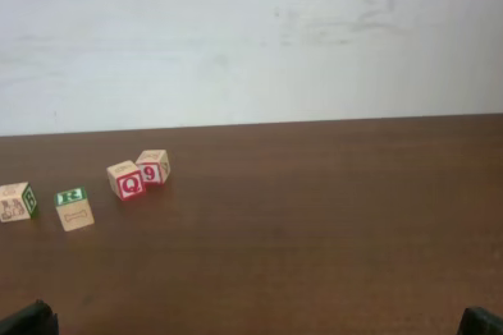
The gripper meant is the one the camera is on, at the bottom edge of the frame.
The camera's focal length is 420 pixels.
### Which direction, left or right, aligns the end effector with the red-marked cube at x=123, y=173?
left

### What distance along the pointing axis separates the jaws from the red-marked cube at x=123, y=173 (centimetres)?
around 34 centimetres

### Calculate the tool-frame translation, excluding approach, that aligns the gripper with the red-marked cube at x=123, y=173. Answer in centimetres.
15 centimetres to the left and 12 centimetres down

